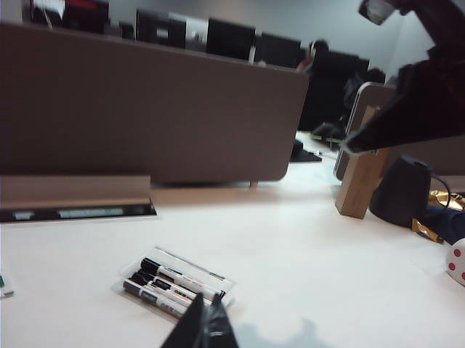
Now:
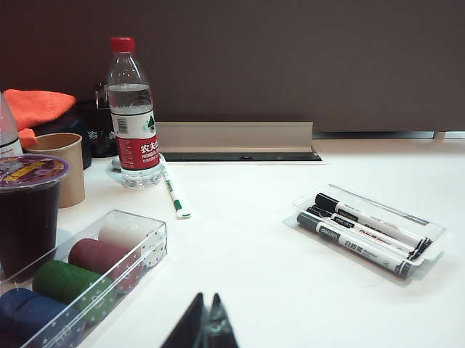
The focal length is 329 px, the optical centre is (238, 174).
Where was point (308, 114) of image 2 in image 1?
[146, 168]
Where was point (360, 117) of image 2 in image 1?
[192, 171]
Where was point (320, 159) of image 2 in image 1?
[155, 213]
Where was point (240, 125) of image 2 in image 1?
[76, 181]
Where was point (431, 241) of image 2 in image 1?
[224, 293]
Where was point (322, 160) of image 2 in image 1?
[157, 214]
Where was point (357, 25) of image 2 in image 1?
[185, 99]
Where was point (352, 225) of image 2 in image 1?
[169, 286]
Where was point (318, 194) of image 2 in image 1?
[143, 259]
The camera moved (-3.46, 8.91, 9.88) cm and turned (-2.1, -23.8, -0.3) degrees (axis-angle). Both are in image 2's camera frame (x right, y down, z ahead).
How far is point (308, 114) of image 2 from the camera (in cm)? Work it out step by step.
In image 1: (146, 168)
Lens distortion: small
Corrected for the turn = (146, 168) rotated by (2.1, 23.8, 0.3) degrees = (285, 156)
Disparity in y = 156 - 114 = 42 px
Pixels from centre = 156 - 174 = -18 px
Depth = (focal length × move down - pixels from centre × move ahead) / disparity = (329 × 8.91 - (-18) × 9.88) / 42 = (2931.39 - (-177.84)) / 42 = 3109.23 / 42 = 74.0 cm
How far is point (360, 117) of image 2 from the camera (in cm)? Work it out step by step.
In image 1: (192, 171)
Lens distortion: small
Corrected for the turn = (192, 171) rotated by (2.1, 23.8, 0.3) degrees = (331, 159)
Disparity in y = 159 - 117 = 42 px
Pixels from centre = 159 - 174 = -15 px
Depth = (focal length × move down - pixels from centre × move ahead) / disparity = (329 × 8.91 - (-15) × 9.88) / 42 = (2931.39 - (-148.2)) / 42 = 3079.59 / 42 = 73.3 cm
